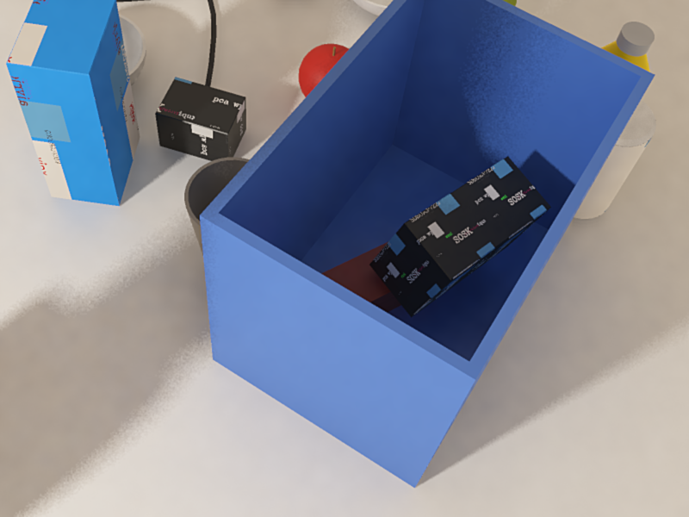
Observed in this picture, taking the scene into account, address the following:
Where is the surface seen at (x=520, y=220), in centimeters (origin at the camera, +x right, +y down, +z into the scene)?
(14.4, -3.1, 70.3)

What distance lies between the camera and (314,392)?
0.659 m

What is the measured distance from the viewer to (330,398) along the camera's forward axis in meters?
0.650

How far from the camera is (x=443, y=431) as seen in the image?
0.582m

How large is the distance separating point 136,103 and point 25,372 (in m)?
0.302

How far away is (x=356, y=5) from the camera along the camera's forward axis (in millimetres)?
973

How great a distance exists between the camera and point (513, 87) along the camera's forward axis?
72.4 centimetres

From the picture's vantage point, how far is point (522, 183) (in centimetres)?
72.1

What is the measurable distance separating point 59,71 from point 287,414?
326 millimetres

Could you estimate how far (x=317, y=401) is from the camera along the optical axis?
2.199 feet

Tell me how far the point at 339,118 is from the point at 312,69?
0.631 ft

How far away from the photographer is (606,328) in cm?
78.5

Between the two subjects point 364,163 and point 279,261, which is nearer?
point 279,261

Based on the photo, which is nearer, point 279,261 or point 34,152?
point 279,261

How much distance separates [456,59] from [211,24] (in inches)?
12.59

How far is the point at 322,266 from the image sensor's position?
2.582ft

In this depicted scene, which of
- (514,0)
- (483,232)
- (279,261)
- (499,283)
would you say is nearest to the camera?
(279,261)

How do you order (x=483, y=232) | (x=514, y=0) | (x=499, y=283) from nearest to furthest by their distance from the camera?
1. (x=483, y=232)
2. (x=499, y=283)
3. (x=514, y=0)

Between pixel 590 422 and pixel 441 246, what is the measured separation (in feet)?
0.705

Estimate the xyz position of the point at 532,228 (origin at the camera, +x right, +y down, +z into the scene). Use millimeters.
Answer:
(182, -29, 831)

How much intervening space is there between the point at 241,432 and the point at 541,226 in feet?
1.151

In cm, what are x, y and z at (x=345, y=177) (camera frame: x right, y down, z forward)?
(0.1, -7.3, 77.7)
